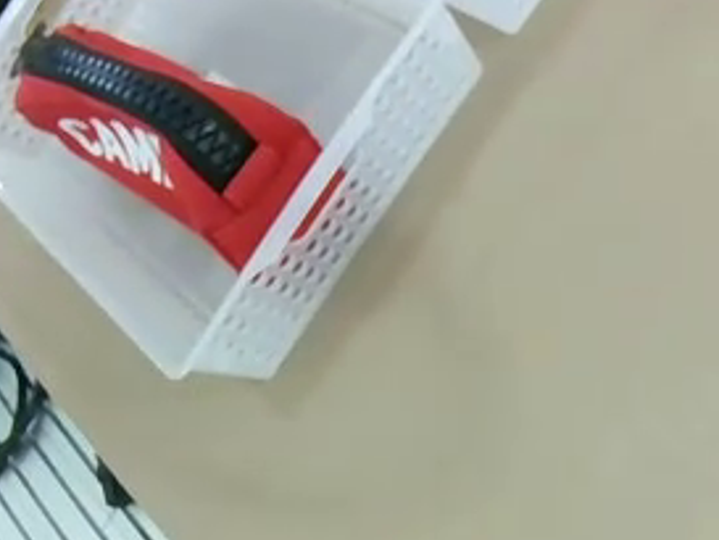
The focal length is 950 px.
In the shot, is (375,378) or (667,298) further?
(375,378)

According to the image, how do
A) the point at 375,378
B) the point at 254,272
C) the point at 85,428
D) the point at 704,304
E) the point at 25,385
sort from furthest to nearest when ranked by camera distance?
1. the point at 25,385
2. the point at 85,428
3. the point at 375,378
4. the point at 254,272
5. the point at 704,304

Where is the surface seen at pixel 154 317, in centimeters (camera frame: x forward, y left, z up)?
(47.2, 10.3, -2.2)

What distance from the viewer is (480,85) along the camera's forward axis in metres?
0.472

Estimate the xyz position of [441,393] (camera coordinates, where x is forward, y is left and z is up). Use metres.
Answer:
(0.436, -0.037, -0.056)

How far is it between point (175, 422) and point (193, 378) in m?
0.027

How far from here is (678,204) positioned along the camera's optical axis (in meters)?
0.404

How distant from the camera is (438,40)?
42.4 cm

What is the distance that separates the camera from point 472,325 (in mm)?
438

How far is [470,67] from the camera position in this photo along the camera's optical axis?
458mm

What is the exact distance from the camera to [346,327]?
1.548 ft

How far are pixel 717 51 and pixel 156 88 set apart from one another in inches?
10.28

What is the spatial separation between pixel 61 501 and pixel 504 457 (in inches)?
17.55

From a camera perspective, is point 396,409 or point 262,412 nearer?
point 396,409

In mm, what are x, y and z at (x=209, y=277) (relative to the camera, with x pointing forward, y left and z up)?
(524, 83, -4)

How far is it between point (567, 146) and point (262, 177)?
0.142 metres

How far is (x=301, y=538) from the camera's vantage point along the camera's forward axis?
1.479 feet

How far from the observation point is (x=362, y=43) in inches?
20.29

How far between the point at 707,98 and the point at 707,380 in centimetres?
12.9

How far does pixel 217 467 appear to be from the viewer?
48.7 centimetres

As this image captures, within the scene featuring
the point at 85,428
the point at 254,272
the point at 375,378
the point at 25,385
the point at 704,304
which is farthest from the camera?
the point at 25,385

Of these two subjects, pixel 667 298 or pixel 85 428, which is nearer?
pixel 667 298

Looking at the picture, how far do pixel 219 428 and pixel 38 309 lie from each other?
0.177 metres
